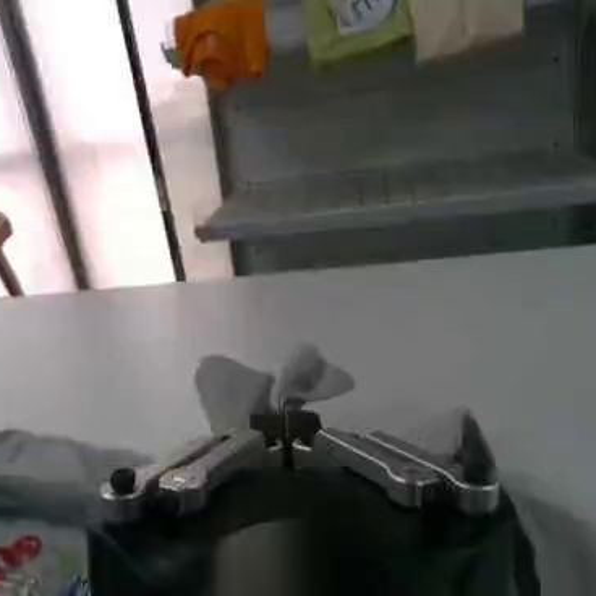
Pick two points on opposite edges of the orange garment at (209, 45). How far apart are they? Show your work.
Actual size ≈ 18.5 cm
Endpoints: (176, 49), (268, 40)
Size in the image = sqrt((268 - 176)^2 + (49 - 40)^2) = 92 px
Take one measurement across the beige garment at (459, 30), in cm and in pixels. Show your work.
Actual size ≈ 18.6 cm
Endpoints: (415, 30), (522, 30)
Size in the image = 522 - 415 = 107 px
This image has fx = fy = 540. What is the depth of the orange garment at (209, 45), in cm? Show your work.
Depth = focal length * actual size / size in the image = 540 * 18.5 / 92 = 108.6 cm
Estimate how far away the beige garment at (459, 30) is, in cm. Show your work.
Depth = focal length * actual size / size in the image = 540 * 18.6 / 107 = 93.9 cm
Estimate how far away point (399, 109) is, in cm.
136.4
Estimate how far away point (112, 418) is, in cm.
37.8
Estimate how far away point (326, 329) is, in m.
0.46
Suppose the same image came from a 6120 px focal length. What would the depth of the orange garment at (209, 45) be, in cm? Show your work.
Depth = focal length * actual size / size in the image = 6120 * 18.5 / 92 = 1230.7 cm
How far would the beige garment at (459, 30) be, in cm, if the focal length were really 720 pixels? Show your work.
Depth = focal length * actual size / size in the image = 720 * 18.6 / 107 = 125.2 cm
